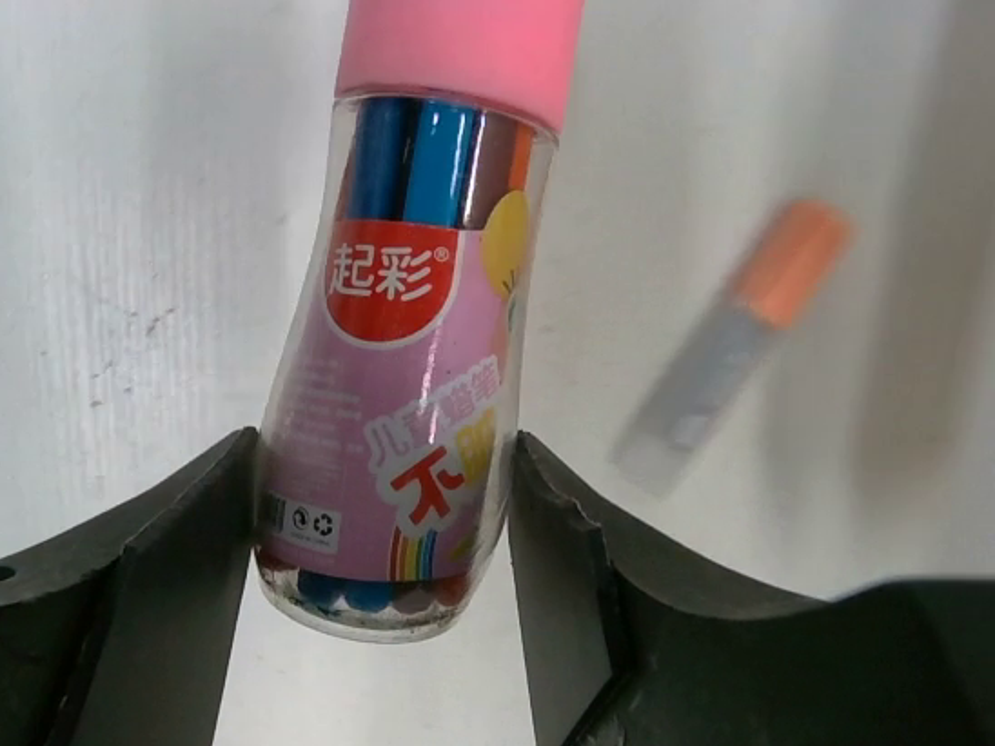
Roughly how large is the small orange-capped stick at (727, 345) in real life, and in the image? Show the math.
Actual size ≈ 12.7 cm
Edge pixels: (629, 479), (830, 205)
Size in the image = √((830 − 629)² + (479 − 205)²) = 340 px
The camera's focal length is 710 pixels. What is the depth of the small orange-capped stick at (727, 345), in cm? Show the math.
Distance = focal length × actual size / size in the image = 710 × 12.7 / 340 = 26.5 cm
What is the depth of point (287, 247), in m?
0.25
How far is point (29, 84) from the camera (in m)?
0.23
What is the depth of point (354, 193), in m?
0.12
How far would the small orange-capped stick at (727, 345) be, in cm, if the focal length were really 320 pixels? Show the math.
Distance = focal length × actual size / size in the image = 320 × 12.7 / 340 = 12.0 cm
